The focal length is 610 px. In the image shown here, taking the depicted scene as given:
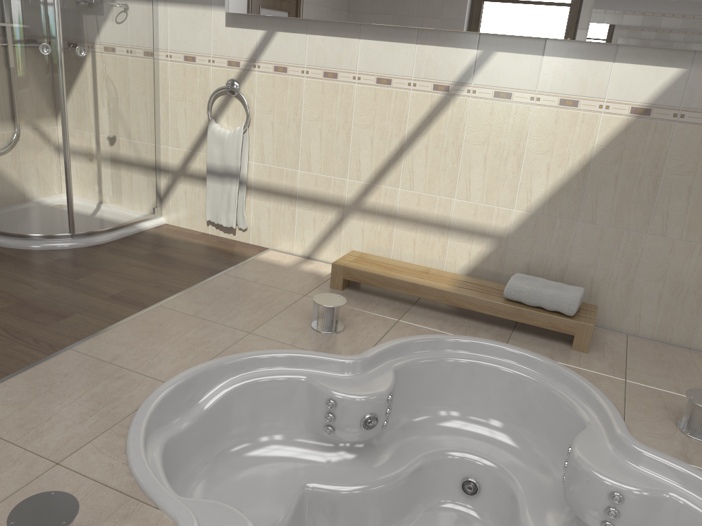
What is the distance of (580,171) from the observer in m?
2.85

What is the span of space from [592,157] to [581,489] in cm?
149

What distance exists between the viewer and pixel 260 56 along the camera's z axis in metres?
3.36

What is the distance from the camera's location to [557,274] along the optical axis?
3.02m

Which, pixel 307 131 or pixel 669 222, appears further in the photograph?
pixel 307 131

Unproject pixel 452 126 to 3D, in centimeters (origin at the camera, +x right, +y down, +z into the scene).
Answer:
(50, -68, 303)

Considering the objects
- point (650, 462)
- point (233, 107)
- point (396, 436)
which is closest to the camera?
point (650, 462)

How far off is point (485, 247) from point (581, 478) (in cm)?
135

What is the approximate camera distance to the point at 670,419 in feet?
7.44

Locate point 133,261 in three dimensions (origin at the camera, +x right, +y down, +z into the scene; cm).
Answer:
(-117, -1, 328)

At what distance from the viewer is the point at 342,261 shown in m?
3.17

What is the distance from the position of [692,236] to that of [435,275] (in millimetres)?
1169

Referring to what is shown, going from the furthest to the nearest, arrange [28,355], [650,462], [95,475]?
1. [28,355]
2. [650,462]
3. [95,475]

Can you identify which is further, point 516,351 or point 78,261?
point 78,261

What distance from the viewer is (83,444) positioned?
1.84m

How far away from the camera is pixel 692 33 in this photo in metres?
2.46

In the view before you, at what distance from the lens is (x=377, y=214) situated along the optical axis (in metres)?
3.33

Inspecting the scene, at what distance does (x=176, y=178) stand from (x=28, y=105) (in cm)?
94

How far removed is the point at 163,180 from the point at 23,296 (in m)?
1.34

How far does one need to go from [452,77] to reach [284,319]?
1416 mm

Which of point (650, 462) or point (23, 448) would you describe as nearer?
point (23, 448)

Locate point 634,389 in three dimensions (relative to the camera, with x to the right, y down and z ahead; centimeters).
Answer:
(114, 51, 245)

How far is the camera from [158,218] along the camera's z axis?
3.93 meters
